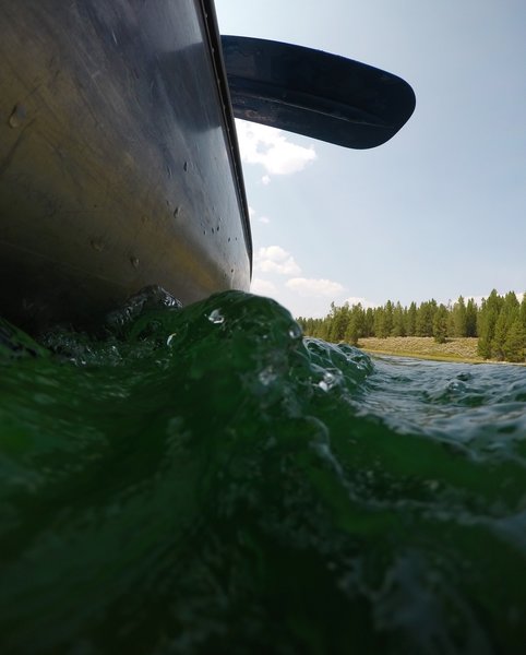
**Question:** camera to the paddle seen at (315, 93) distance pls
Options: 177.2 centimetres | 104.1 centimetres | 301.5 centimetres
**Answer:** 104.1 centimetres

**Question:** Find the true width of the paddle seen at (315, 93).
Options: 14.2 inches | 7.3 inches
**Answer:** 7.3 inches

